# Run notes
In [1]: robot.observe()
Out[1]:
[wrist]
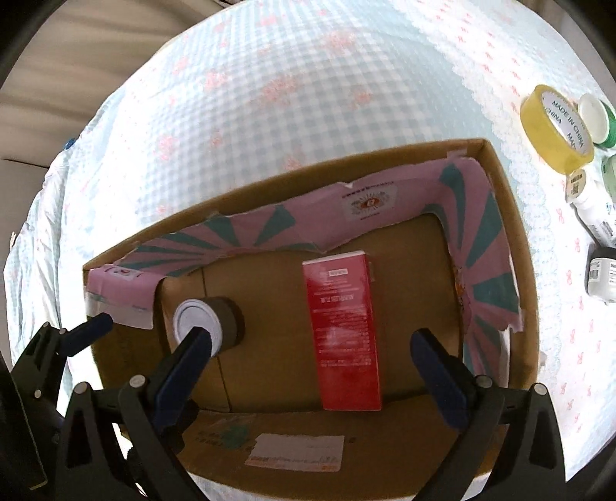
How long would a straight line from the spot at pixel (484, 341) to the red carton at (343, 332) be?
9.0 cm.

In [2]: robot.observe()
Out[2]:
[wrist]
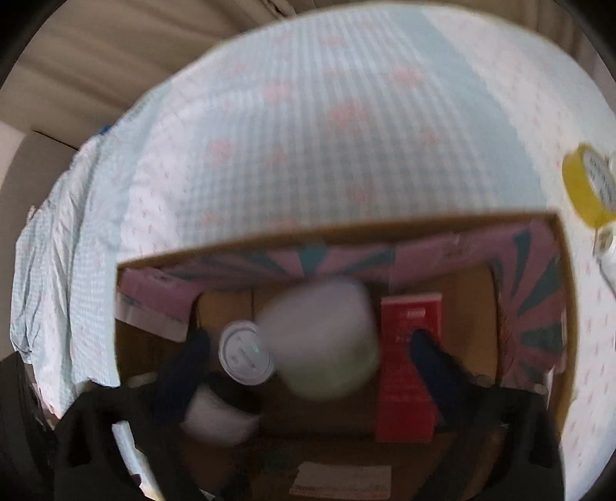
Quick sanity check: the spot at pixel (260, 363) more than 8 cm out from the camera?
Yes.

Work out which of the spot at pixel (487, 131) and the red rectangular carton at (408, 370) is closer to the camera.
The red rectangular carton at (408, 370).

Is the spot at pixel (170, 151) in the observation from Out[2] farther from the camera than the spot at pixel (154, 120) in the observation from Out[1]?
Yes.

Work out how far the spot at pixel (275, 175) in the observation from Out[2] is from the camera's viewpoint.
23.6 cm.

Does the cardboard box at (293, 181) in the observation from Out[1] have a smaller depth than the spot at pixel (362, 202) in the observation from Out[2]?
Yes.

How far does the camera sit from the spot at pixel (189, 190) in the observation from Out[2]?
27.8 cm.

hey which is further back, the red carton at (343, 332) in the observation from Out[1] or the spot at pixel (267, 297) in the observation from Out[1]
The spot at pixel (267, 297) in the observation from Out[1].

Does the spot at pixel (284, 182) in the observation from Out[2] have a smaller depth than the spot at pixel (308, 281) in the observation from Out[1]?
No.

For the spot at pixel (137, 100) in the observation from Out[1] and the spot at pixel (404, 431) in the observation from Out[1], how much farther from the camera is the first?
18.0 cm.

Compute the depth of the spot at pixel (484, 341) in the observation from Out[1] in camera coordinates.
10.7 cm.

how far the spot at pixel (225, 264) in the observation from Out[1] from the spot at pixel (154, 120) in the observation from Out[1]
29.3 cm.

